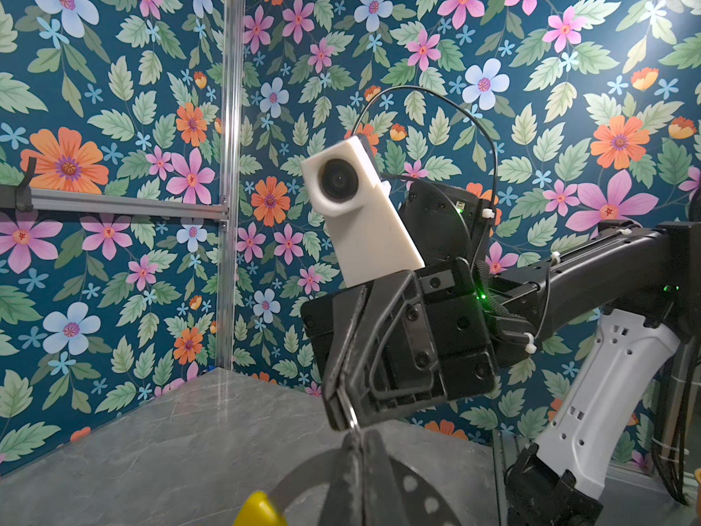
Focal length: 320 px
The camera sees the point at x=614, y=320 at a depth of 35.2 cm.
The direct distance between the point at x=363, y=21 and the point at x=604, y=413 works out to 80.9 cm.
The range from the camera to the point at x=200, y=8 is 75.9 cm.
The point at x=159, y=225 is at a depth of 72.8 cm.
The segment joining the point at x=585, y=371 and the point at x=200, y=8 has a length of 99.7 cm.
The distance from the point at x=38, y=227 to the point at x=614, y=320 is 83.8 cm.
